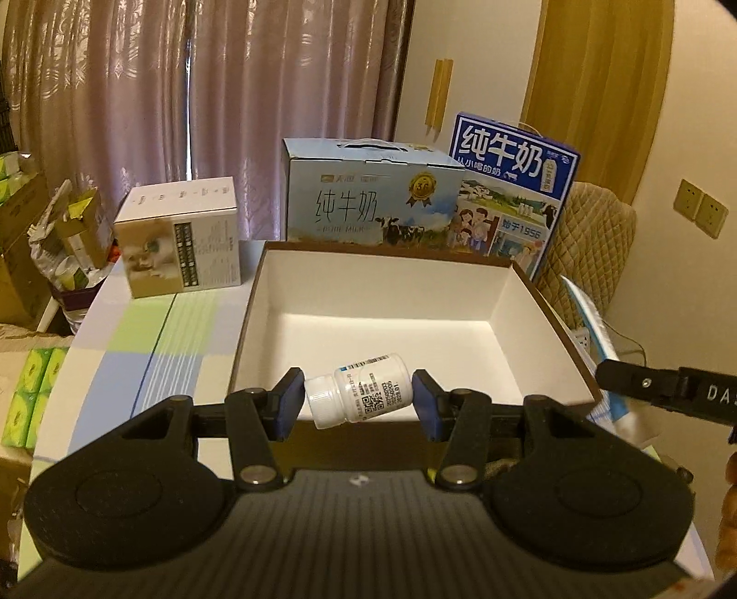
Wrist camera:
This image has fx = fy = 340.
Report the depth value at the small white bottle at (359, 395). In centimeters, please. Approx. 13.1 cm.
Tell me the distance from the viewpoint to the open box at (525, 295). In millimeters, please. Approx. 426 mm.
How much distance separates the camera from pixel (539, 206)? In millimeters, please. Approx. 540 mm.
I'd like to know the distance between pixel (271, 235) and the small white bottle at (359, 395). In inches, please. Approx. 57.6 in.
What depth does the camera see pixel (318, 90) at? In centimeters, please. Approx. 114.8 cm.
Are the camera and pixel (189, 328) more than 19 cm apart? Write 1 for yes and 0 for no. 1
